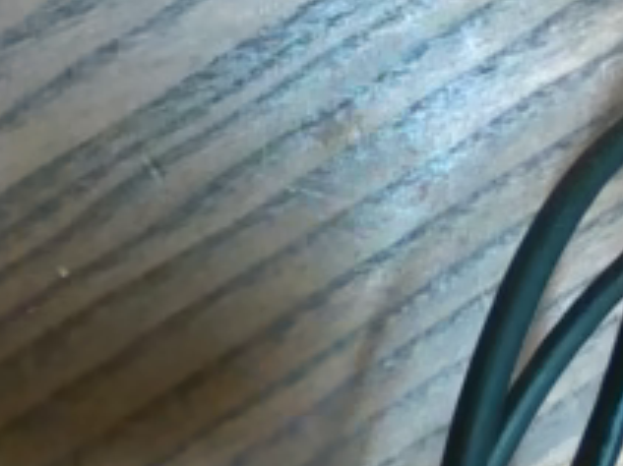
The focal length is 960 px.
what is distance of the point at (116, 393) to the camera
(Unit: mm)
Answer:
138mm
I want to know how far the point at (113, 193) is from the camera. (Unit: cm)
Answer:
13.8cm
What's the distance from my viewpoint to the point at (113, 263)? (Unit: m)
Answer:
0.138m
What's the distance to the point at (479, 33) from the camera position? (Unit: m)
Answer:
0.141m
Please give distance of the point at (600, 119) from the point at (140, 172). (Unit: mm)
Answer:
67mm
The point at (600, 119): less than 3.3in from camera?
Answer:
no
